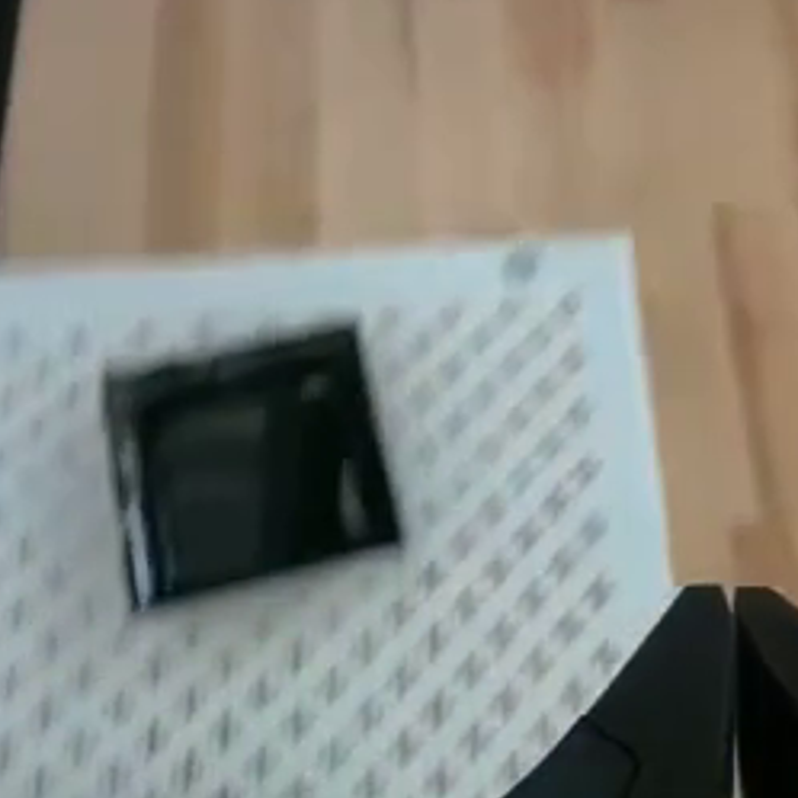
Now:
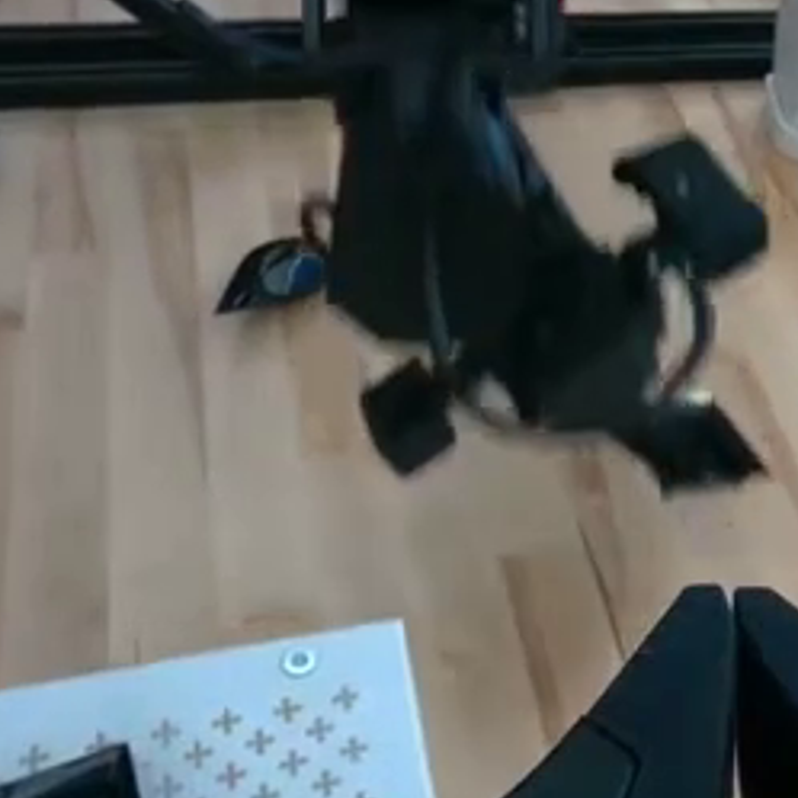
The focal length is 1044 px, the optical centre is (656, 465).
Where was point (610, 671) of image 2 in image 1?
out of view
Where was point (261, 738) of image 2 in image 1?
[482, 335]
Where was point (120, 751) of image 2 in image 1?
[348, 327]
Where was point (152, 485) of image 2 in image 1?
[361, 92]
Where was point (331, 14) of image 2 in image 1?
out of view
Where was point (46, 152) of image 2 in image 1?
out of view
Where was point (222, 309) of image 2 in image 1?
out of view
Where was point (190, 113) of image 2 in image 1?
out of view
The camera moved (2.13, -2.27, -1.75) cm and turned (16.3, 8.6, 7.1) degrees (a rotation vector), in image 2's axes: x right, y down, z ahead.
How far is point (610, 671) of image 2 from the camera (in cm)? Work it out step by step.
Match in image 1: out of view, so can't triangulate
Depth by eye ≈ 48.6 cm
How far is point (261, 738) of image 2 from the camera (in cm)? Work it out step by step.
Match in image 1: (482, 335)
Lens distortion: small
Corrected for the turn = (482, 335) rotated by (-16.3, -8.6, -7.1) degrees = (316, 669)
Disparity in y = 669 − 738 = -69 px
Pixels from centre = 669 − 465 = 204 px
Depth = (focal length × move down − pixels from centre × move ahead) ÷ disparity = (1044 × (-2.27) − 204 × (-1.75)) ÷ (-69) = (-2369.88 − (-357)) ÷ (-69) = -2012.88 ÷ (-69) = 29.2 cm
